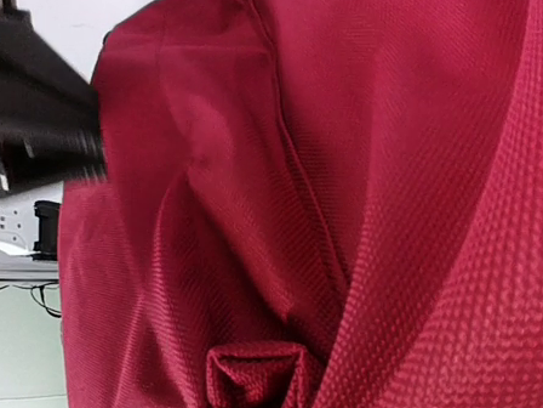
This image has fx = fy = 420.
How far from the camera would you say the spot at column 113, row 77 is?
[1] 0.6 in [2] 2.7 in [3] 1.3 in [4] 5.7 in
4
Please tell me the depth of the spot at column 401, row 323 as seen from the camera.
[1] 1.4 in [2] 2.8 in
2
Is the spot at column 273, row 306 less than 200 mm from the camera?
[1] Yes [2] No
1
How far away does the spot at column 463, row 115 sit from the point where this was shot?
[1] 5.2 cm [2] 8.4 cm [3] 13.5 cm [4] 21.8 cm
2
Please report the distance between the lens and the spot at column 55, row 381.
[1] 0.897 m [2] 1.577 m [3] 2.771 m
2
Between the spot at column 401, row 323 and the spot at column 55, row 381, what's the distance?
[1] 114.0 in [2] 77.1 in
2
